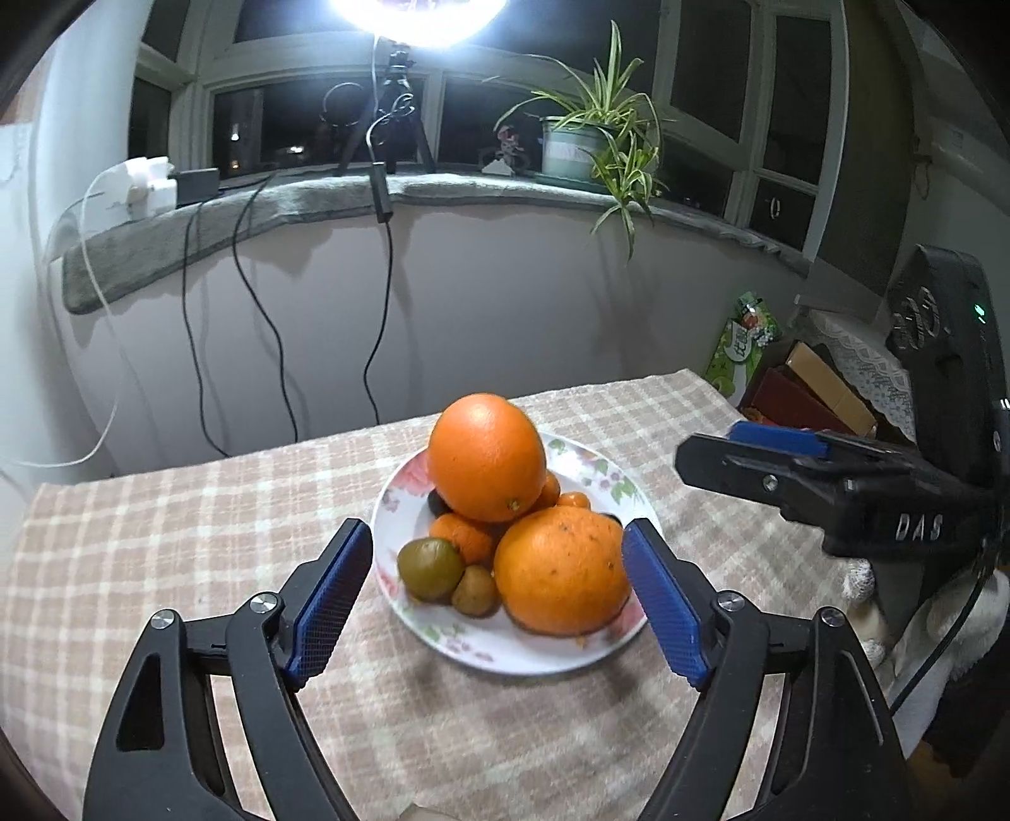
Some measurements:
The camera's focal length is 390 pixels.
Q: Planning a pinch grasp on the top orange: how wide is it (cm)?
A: 6.4 centimetres
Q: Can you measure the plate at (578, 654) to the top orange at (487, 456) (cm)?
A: 11.1 centimetres
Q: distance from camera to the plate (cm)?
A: 16.3 centimetres
